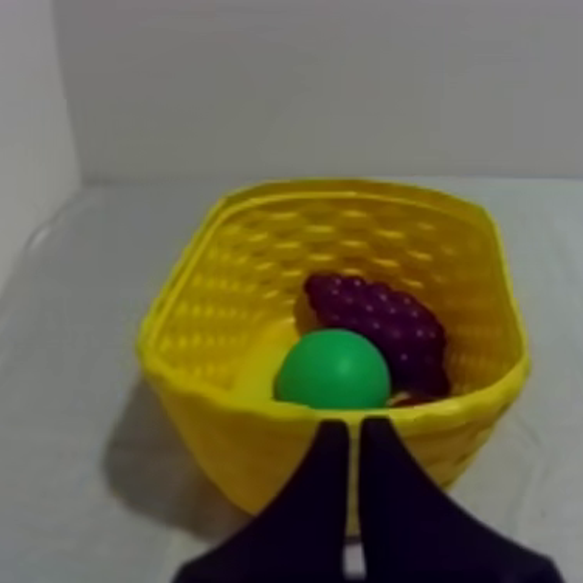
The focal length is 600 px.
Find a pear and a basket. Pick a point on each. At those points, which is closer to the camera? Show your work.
Pear: at (332, 371), depth ≈ 34.7 cm
Basket: at (225, 444), depth ≈ 27.7 cm
Compare the depths: 27.7 < 34.7
Closer to the camera: basket
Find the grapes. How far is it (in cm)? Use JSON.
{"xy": [380, 323], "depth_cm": 41.2}
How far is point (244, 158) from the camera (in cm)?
73.9
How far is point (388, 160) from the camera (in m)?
0.727
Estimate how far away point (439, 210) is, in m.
0.425
